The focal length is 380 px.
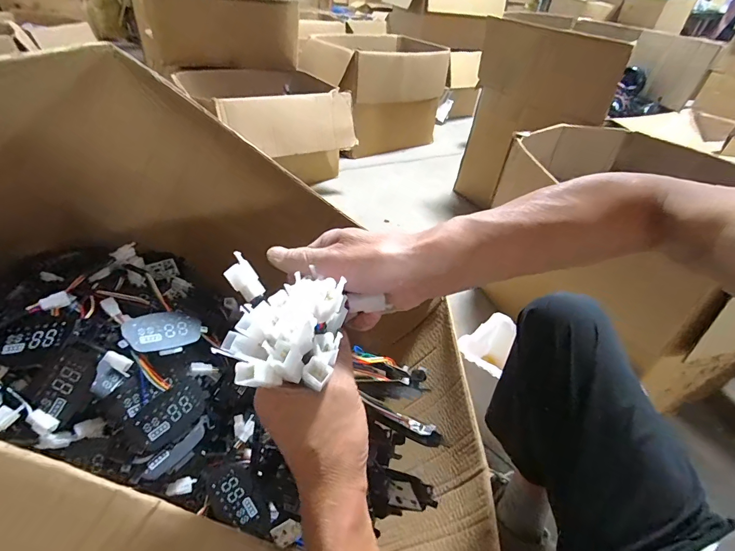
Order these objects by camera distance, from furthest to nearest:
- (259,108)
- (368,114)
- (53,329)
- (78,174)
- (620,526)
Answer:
(368,114), (259,108), (78,174), (53,329), (620,526)

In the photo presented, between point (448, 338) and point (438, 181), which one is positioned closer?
point (448, 338)

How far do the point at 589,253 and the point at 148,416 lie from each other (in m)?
0.57

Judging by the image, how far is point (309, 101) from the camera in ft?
4.90

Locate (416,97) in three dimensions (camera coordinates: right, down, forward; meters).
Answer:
(0.295, -1.070, 2.285)

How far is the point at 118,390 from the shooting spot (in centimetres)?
50.4

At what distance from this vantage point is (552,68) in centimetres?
137.7

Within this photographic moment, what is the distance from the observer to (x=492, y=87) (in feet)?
4.96

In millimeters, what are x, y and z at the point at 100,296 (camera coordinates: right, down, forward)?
(-402, 32, 572)

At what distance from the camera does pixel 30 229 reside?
0.64m

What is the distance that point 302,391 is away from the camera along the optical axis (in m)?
0.27

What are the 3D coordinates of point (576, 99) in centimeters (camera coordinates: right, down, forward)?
(82.0, -68.8, 148.6)

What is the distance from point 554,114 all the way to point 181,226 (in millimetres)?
1517

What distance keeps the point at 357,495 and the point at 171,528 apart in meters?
0.12

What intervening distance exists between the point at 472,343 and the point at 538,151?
2.371ft

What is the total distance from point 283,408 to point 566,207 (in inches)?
11.28

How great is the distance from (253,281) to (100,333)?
13.77 inches

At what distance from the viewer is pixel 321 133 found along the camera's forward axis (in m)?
1.62

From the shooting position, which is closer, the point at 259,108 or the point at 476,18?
the point at 259,108

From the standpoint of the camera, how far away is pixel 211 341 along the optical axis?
60.8cm

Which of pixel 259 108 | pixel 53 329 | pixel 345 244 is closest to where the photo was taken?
pixel 345 244

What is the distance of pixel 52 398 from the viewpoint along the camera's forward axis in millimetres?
481

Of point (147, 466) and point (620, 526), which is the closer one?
point (620, 526)
